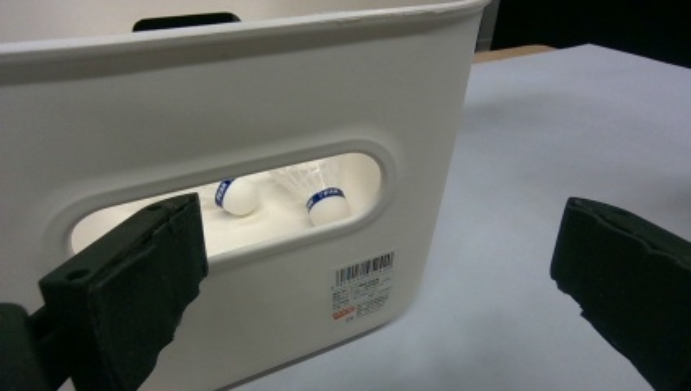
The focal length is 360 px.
Q: How much deeper does the spot at column 638, row 105 sit in the image than the shuttlecocks at column 326, row 201 (cm)? A rough figure will do.
A: The spot at column 638, row 105 sits 18 cm further back.
Q: how far away is the spot at column 541, row 217 from the camera in this shot
Give it in cm. A rough figure will do.
A: 25 cm, roughly.
Q: What distance separates the spot at column 408, row 75 from the camera (cm)? A rough figure will do.
A: Around 10 cm.
Q: Please tell me the depth of the spot at column 26, row 173 as seen from the camera. Give it in cm. A rough figure will do.
A: I'd estimate 8 cm.
Q: How far from the camera would you say the spot at column 352, row 194 is (cm)? A rough figure will do.
A: Depth: 26 cm.
